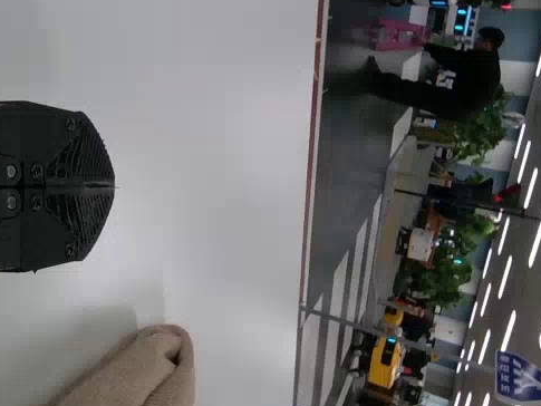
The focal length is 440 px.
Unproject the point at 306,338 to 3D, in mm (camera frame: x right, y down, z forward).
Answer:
(347, 1327, 4358)

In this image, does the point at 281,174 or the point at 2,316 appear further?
the point at 281,174

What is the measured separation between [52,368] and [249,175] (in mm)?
263

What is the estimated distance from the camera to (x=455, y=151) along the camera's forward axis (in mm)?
8806

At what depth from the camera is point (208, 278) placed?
439 millimetres

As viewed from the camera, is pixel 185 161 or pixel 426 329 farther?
pixel 426 329

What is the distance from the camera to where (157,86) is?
1.004ft

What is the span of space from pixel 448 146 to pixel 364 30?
17.479ft

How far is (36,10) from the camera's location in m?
0.211

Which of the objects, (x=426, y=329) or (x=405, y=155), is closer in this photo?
(x=405, y=155)

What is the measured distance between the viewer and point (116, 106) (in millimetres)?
275

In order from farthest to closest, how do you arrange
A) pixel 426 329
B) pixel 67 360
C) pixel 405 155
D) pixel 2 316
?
1. pixel 426 329
2. pixel 405 155
3. pixel 67 360
4. pixel 2 316

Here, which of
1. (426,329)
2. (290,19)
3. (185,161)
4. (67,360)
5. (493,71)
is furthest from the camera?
(426,329)

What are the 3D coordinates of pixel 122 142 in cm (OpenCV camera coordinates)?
(-9.9, -4.0, 28.7)

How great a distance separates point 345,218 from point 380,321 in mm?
4852

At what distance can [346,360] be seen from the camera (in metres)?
7.153

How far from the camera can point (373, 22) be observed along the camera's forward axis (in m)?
4.207

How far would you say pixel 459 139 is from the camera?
854.9cm

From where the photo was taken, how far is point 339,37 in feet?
11.017

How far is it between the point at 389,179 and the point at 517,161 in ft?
18.963

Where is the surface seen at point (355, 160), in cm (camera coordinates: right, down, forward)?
(90.8, -46.5, 472.2)

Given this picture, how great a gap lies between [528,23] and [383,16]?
8240 millimetres

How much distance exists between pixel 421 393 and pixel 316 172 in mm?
7413
